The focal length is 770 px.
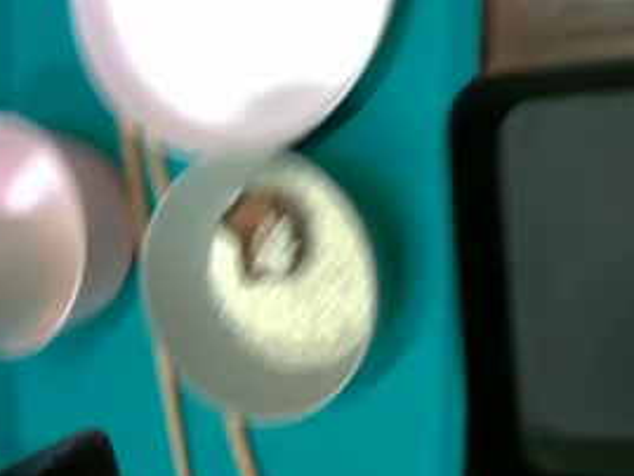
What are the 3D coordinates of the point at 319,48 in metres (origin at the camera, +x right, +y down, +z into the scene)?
(0.002, -0.090, 0.365)

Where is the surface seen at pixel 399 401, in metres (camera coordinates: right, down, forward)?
(0.040, 0.078, 0.370)

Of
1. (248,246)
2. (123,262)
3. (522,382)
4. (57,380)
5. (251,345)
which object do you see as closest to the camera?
(522,382)

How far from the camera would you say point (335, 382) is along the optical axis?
1.153 ft

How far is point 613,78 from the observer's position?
297 millimetres

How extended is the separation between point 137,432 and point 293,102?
8.23 inches

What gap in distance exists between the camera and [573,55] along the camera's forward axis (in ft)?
1.007

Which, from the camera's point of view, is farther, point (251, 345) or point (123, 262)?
point (123, 262)

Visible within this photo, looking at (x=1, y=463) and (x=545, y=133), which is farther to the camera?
(x=1, y=463)

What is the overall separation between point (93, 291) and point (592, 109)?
0.262 meters

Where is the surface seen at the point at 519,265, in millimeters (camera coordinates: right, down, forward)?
(89, 12, 330)

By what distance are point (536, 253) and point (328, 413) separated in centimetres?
13.6

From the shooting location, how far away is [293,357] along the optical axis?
0.385 m

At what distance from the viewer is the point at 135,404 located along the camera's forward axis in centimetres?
45.8

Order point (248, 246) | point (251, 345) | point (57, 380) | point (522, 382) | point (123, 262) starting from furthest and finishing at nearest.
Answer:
point (57, 380) → point (123, 262) → point (251, 345) → point (248, 246) → point (522, 382)

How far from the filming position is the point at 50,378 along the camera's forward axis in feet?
1.611

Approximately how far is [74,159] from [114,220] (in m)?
0.037

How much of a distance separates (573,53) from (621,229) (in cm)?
7.8

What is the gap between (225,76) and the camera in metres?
0.396

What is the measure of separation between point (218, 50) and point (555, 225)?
7.54 inches

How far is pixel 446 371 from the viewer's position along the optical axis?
355 mm

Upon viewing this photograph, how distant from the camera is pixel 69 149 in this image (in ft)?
1.380

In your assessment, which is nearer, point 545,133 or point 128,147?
point 545,133
